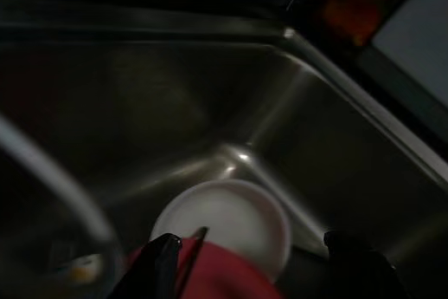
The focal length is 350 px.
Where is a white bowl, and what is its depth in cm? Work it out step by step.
Location: (225, 224)
Opposite edges: (171, 201), (292, 242)
Size in the image = sqrt((292 - 171)^2 + (242 - 201)^2) = 128 px
Physical size ≈ 14.3 cm
Depth = focal length * physical size / size in the image = 350 * 14.3 / 128 = 39.1 cm
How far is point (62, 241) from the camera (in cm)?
31.6
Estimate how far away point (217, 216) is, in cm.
40.7
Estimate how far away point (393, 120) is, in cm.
45.0
